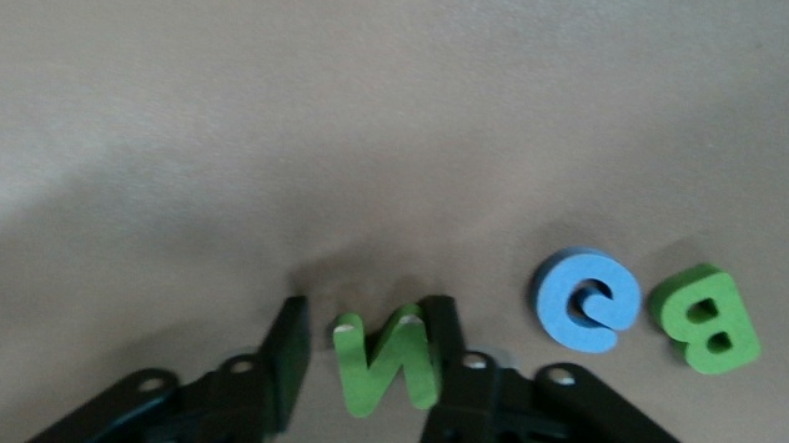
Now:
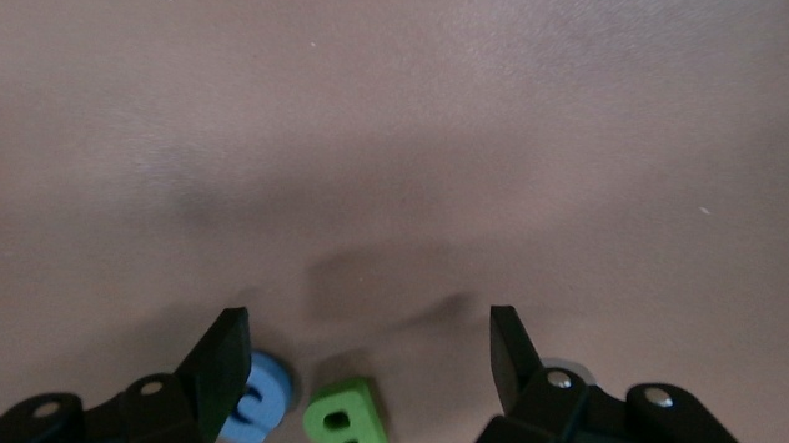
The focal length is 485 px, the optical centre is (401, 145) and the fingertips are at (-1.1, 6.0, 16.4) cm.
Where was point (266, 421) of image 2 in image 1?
[617, 322]
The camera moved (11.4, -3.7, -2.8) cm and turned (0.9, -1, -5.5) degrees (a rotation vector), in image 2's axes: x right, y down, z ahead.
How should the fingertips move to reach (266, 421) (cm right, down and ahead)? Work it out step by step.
Same point in image 1: (617, 322)
Lens distortion: small
Without the rotation = (617, 322) rotated by (-0.9, 1, 5.5) degrees = (610, 353)
Shift in x = 610 - 266 = 344 px
Pixels from centre = 610 - 401 = 209 px
Depth = (focal length · move right - pixels from centre · move ahead) / shift = (485 · 11.4 - 209 · (-2.8)) / 344 = (5529 - (-585.2)) / 344 = 6114.2 / 344 = 17.8 cm
Right of the camera ≈ -5.0 cm
Down from the camera ≈ 10.3 cm
From the fingertips = (right, down, depth) - fingertips = (-5.0, 10.3, 17.8) - (-1.1, 6.0, 16.4) = (-3.9, 4.3, 1.4) cm
Would the fingertips close on that exact spot? no
